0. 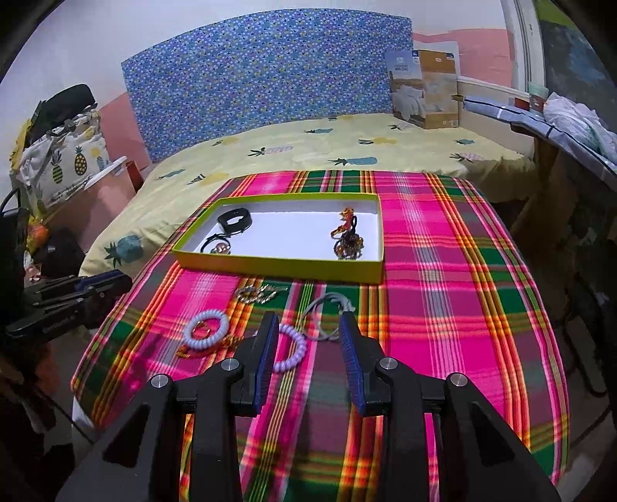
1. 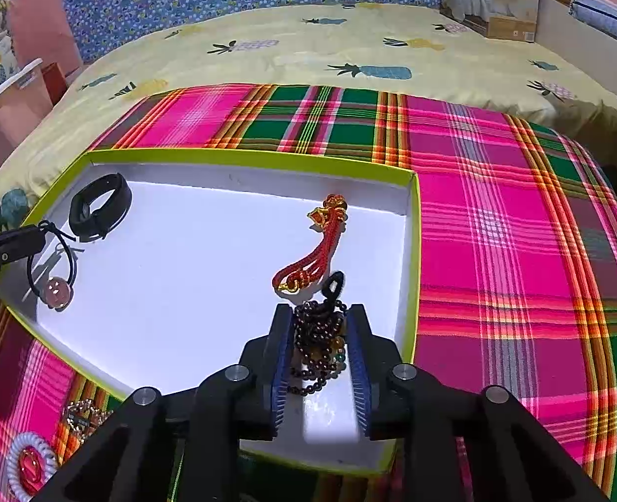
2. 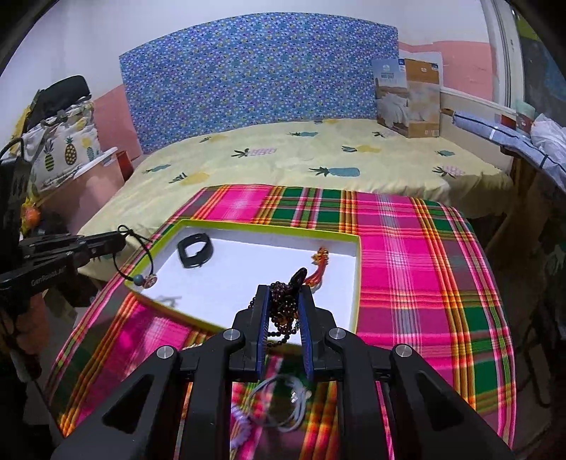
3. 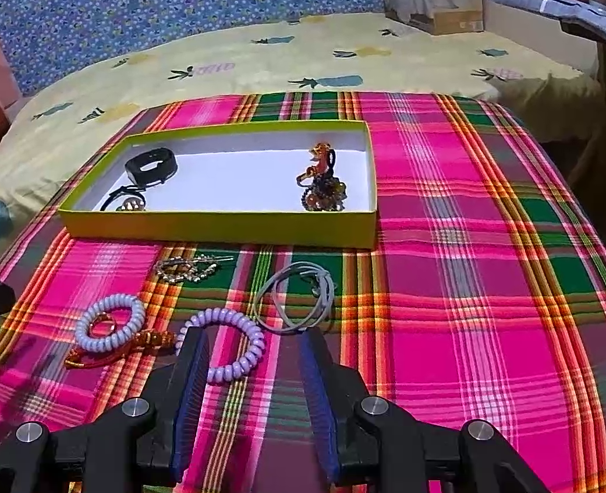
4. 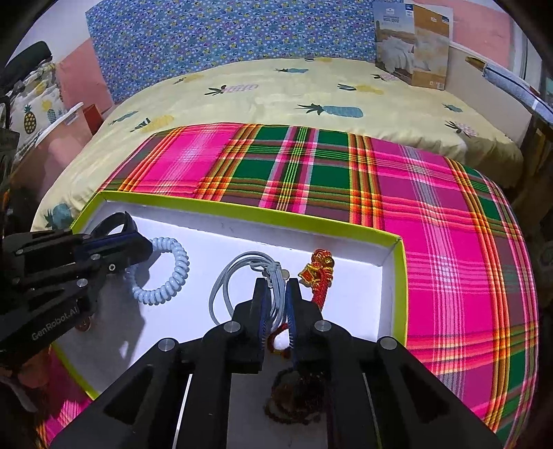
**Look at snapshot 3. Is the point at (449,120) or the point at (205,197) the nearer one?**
The point at (205,197)

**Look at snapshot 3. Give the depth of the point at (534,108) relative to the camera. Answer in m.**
0.736 metres

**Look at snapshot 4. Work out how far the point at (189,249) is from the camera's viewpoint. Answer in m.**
0.153 metres

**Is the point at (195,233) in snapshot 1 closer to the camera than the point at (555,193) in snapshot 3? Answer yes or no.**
Yes

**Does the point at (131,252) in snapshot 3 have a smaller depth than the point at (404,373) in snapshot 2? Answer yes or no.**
No

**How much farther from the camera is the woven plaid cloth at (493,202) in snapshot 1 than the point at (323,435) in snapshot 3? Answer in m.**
0.108 metres

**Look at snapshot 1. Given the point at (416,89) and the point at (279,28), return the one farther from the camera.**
The point at (279,28)

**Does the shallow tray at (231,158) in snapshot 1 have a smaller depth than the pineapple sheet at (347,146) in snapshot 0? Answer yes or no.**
Yes

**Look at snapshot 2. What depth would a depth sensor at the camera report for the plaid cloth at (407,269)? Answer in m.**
0.249 metres

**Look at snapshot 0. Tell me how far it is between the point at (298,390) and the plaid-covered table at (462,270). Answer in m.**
0.231 metres

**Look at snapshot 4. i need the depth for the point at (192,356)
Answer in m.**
0.065 metres

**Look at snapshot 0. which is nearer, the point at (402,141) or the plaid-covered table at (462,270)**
The plaid-covered table at (462,270)

